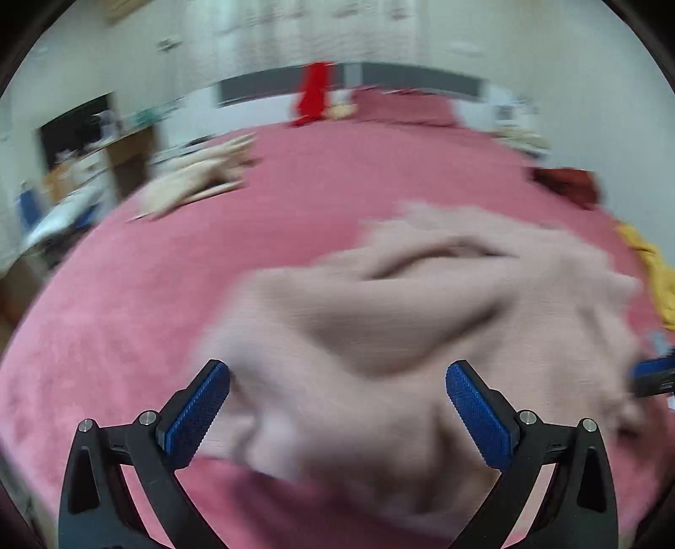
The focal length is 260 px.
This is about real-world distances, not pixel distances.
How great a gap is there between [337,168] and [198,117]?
5.295 feet

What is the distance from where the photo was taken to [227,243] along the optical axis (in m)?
0.333

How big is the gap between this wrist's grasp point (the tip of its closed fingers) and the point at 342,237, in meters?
0.223

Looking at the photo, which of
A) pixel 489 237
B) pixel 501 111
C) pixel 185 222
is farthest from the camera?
pixel 501 111

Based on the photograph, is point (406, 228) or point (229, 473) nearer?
point (229, 473)

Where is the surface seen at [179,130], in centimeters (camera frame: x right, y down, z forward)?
(-119.2, -117.0, 143.7)

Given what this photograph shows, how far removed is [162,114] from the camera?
1329 mm

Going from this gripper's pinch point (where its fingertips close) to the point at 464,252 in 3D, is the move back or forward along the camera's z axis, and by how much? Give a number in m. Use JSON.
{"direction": "forward", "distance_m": 0.141}

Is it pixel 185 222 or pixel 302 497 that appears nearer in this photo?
pixel 302 497

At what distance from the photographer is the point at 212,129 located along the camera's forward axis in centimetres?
146.6

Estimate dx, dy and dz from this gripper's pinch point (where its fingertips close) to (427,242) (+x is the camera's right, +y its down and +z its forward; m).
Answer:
(0.097, -0.082, 0.137)

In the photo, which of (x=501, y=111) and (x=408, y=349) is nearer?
(x=408, y=349)

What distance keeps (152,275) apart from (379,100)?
5.129ft

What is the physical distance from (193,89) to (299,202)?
1791 millimetres

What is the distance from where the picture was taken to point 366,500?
118 mm

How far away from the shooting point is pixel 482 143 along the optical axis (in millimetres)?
929

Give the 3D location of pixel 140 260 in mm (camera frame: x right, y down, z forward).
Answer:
(-308, -41, 321)

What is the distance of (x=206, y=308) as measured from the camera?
9.72 inches

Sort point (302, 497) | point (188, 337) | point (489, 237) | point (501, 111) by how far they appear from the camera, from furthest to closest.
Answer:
point (501, 111)
point (489, 237)
point (188, 337)
point (302, 497)

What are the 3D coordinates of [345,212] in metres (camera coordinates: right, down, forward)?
(0.012, -0.112, 0.385)

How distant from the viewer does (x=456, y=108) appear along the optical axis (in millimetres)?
1310

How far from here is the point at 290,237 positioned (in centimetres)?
33.7

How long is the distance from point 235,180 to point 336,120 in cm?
109.3

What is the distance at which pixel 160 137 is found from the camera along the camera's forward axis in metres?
1.450

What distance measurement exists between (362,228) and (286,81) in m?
1.603

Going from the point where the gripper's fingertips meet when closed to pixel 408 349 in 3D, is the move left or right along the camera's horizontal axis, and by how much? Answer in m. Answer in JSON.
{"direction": "right", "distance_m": 0.047}

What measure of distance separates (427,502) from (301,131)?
1.255 metres
